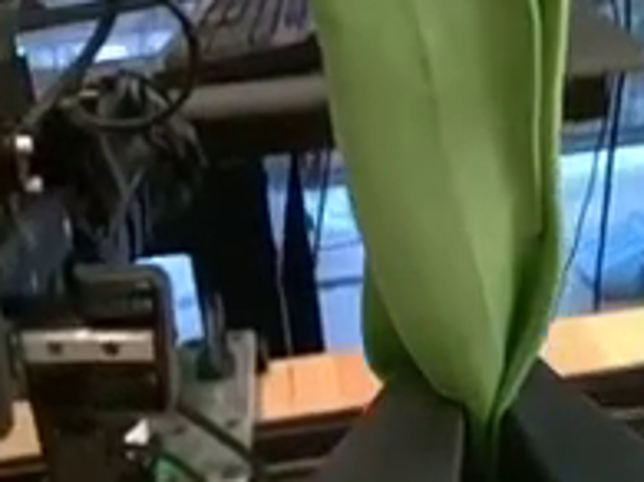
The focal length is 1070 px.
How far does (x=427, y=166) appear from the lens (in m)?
0.095

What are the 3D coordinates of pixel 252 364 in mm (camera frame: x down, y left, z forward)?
(76, 41, 666)

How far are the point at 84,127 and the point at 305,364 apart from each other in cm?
29.4

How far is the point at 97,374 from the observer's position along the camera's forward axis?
39.7 cm

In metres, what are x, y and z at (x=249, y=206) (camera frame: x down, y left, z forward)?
(-0.030, 0.061, 0.930)

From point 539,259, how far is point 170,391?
318 millimetres

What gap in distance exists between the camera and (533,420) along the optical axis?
0.291ft

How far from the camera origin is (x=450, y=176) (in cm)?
9.4

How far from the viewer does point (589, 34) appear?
39.30 inches

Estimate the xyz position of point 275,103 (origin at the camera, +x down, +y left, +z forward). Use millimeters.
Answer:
(-114, 37, 898)

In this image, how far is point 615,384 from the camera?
0.638 meters

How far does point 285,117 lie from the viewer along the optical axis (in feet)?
2.938

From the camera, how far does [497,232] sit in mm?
95

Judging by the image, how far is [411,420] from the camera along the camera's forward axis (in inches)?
3.49
